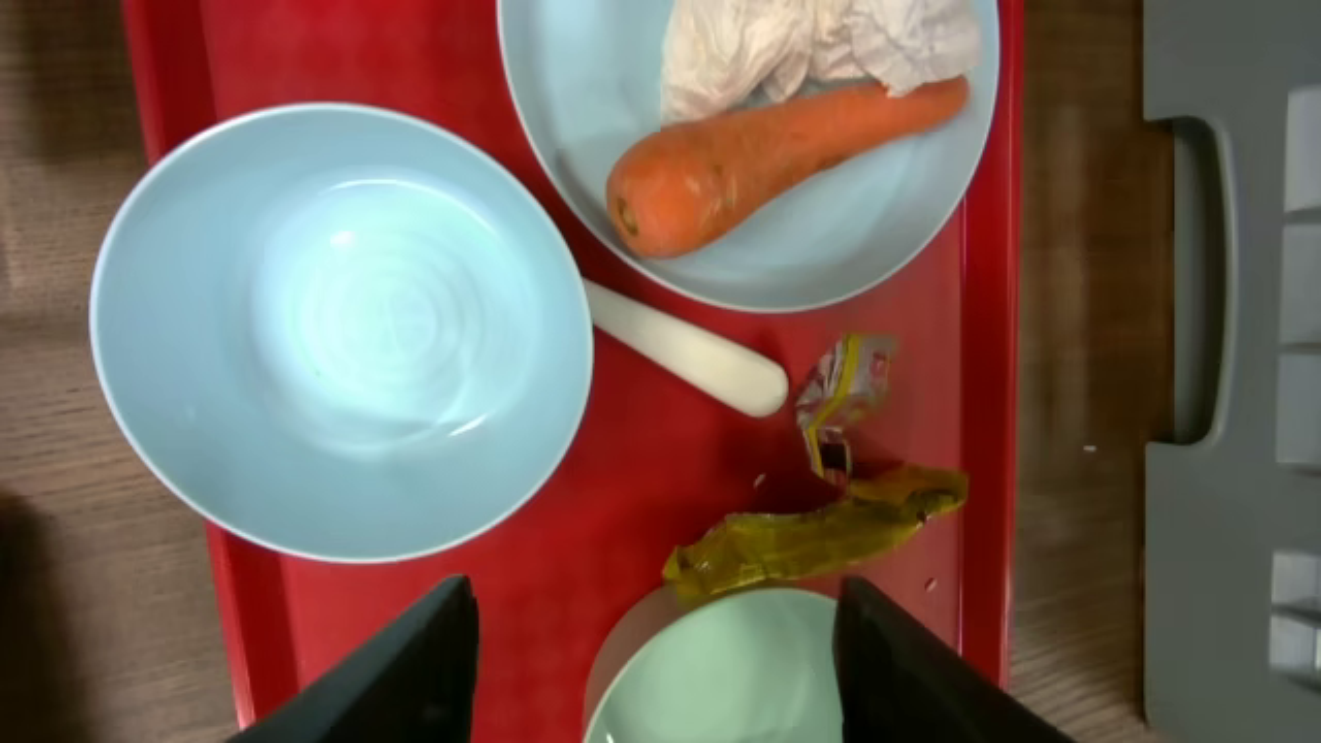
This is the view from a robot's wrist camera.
**Keeping the white bowl @ x=341, y=333 where it is, which way must the orange carrot @ x=775, y=153 be moved to reach it, right or left?
[A] left
[B] right**
A

**For the white bowl @ x=341, y=333, the stationary target, which direction must the pale teal bowl @ x=723, y=665 be moved horizontally in the image?
[A] right
[B] left**
B

**right or left: where does the white bowl @ x=341, y=333 have to go to get to the white spoon @ x=692, y=351?
[A] left
[B] right**
B

**Given the pale blue plate @ x=581, y=104, is the white bowl @ x=341, y=333 left or right of it in the image?
[A] right
[B] left**
B

**On the screen, which way vertically is the orange carrot @ x=775, y=153 from the white spoon @ x=692, y=351? Up or down?
[A] down
[B] up**
B

**Is the white bowl @ x=341, y=333 too wide for the fingers, given they open to 200 millimetres?
[A] Yes
[B] No**
B

